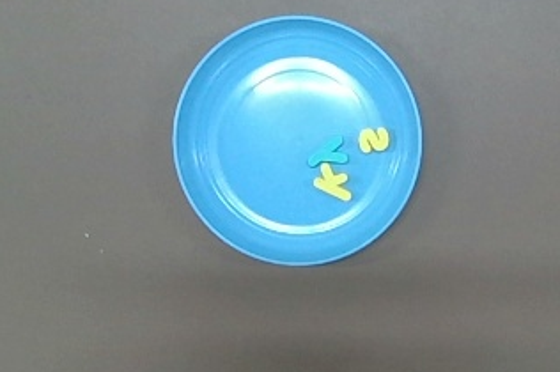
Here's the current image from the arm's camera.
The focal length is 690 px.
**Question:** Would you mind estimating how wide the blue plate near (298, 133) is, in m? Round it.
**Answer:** 0.20 metres

